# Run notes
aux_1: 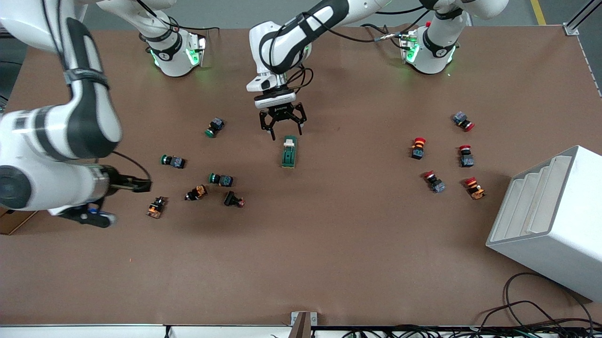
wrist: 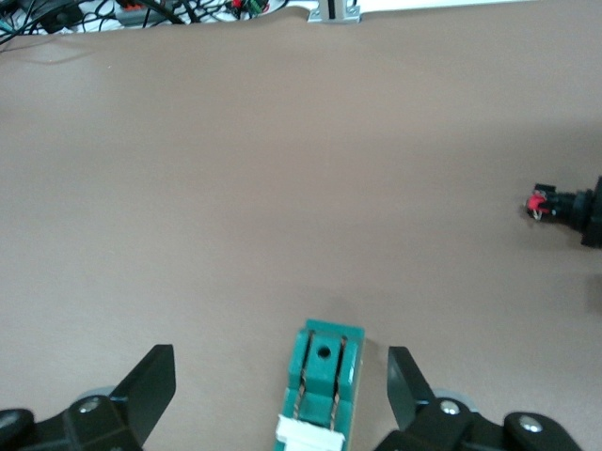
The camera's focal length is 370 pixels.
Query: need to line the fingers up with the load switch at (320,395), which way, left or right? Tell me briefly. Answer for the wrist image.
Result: Right, judging by the image.
